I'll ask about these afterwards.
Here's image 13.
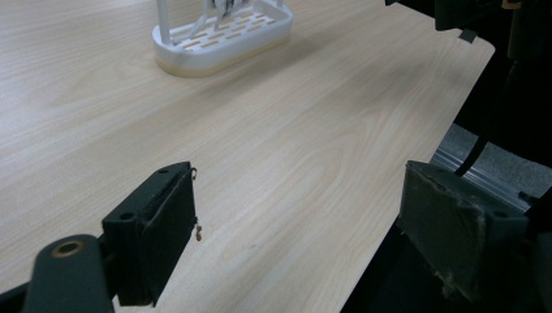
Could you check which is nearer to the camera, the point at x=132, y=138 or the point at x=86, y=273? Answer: The point at x=86, y=273
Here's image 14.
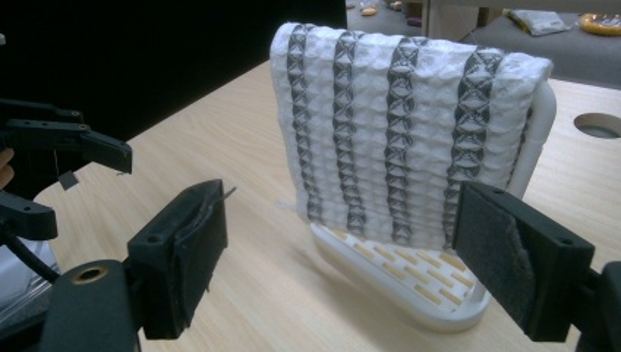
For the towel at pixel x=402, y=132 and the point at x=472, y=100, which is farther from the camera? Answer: The towel at pixel x=402, y=132
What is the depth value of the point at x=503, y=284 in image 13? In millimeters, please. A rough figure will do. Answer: 64 mm
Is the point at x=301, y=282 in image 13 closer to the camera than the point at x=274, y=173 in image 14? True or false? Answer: True
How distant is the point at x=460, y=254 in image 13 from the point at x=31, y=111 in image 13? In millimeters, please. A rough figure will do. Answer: 265 mm
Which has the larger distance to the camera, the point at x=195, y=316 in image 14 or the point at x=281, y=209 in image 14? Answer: The point at x=281, y=209 in image 14
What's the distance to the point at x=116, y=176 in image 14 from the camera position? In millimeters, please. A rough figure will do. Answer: 456 mm
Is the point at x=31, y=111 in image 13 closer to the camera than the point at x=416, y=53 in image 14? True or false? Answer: False
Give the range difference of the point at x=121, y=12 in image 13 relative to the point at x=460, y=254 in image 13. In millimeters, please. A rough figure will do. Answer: 246 mm
